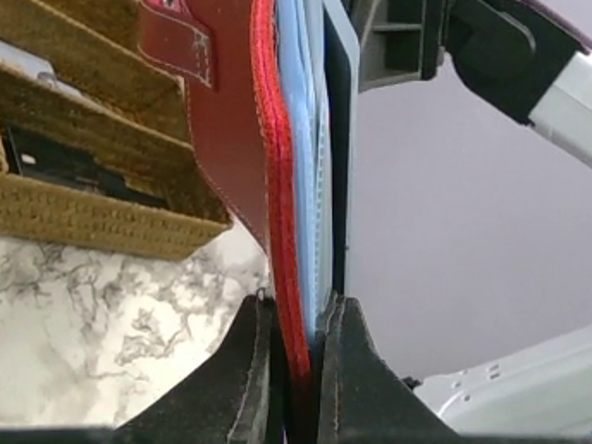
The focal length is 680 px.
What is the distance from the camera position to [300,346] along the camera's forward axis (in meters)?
0.110

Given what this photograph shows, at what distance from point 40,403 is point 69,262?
0.382 feet

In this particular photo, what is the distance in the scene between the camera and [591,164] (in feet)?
1.311

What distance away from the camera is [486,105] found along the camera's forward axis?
0.729 meters

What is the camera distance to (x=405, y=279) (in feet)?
2.633

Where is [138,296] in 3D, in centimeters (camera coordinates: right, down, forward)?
(-12.4, 5.9, 54.2)

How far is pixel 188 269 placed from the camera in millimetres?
626

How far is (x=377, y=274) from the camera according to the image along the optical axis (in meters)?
0.809

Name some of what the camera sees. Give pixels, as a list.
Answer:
- cards [307, 133]

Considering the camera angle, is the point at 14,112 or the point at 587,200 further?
the point at 587,200

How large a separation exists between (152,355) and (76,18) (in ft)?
1.110

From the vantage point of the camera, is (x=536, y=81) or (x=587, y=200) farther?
(x=587, y=200)

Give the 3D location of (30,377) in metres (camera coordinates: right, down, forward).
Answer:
(-0.158, 0.093, 0.410)

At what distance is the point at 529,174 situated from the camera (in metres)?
0.736

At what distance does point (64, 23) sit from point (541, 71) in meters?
0.363

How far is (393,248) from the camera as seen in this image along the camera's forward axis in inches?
31.33

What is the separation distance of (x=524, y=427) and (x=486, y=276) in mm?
326

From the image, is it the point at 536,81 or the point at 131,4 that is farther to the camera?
the point at 131,4
